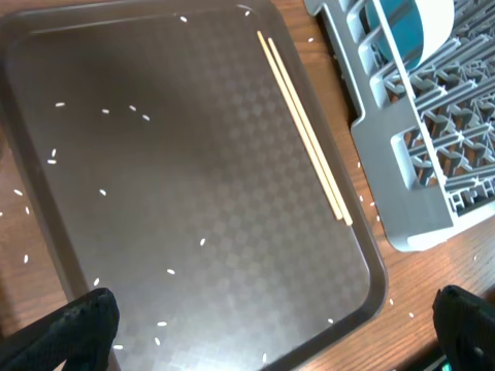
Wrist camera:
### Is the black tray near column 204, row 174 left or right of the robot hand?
left

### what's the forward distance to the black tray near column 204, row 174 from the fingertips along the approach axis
about 24.3 centimeters

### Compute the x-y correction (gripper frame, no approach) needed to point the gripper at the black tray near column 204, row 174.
left by 7.4 centimeters, then down by 6.9 centimeters

